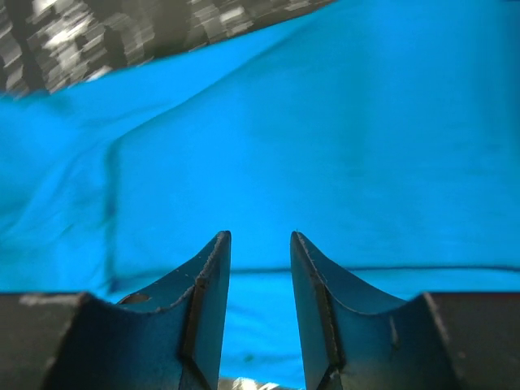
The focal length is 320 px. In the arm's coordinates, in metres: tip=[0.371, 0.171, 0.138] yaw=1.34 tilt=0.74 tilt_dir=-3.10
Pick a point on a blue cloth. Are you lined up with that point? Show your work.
Blue cloth: at (354, 123)
Going straight down, the gripper lands at: (296, 198)
Gap right in the picture: about 0.044 m
Gap up in the picture: about 0.061 m
Picture right, in the arm's axes = (cos(yaw), sin(yaw)) = (cos(1.34), sin(1.34)) = (0.229, 0.973)
Picture up, in the arm's axes = (-sin(yaw), cos(yaw)) = (-0.973, 0.229)
Move = gap right * picture right + gap up * picture up = 0.044 * (0.229, 0.973) + 0.061 * (-0.973, 0.229) = (-0.049, 0.057) m
Target = tip + move = (0.371, 0.171) + (-0.049, 0.057) = (0.322, 0.228) m
Distance to move = sqrt((-0.049)^2 + 0.057^2) = 0.075 m
Lined up (within 0.02 m)? 0.075 >= 0.02, so no
